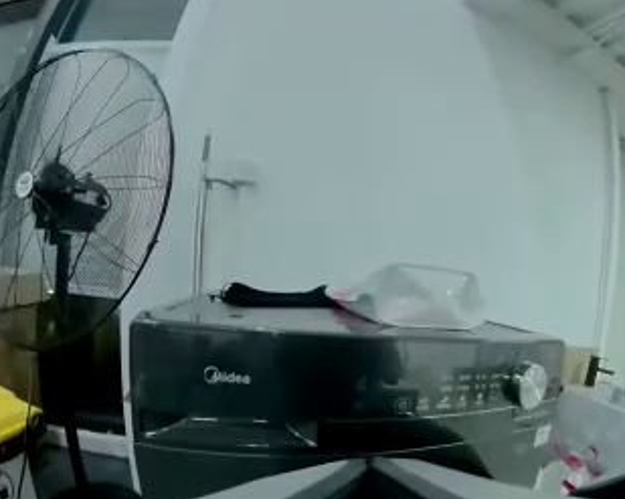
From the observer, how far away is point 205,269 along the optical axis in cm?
100.0

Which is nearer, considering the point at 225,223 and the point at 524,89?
the point at 225,223

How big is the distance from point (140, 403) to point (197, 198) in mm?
818

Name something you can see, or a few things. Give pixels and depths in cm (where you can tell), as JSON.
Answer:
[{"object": "washer", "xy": [332, 388], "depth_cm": 28.8}, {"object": "fan", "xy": [67, 184]}]

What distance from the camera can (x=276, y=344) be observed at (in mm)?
289

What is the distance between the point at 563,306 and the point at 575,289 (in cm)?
13.1

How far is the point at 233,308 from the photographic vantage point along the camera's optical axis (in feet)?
1.44

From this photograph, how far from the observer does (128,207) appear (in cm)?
102.5

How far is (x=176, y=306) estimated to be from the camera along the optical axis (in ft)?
1.36

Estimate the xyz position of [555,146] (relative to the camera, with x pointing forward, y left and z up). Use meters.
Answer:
(1.268, -1.190, 0.584)

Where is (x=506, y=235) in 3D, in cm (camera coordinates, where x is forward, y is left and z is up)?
(117.9, -83.3, 9.0)

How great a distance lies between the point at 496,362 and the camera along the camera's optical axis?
0.32 metres

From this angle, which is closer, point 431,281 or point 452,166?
point 431,281

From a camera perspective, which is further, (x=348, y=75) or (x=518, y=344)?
(x=348, y=75)

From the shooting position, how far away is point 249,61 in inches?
42.43

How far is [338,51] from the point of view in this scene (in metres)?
1.13

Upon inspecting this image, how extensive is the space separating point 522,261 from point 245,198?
3.890ft

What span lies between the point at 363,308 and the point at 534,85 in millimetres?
1654
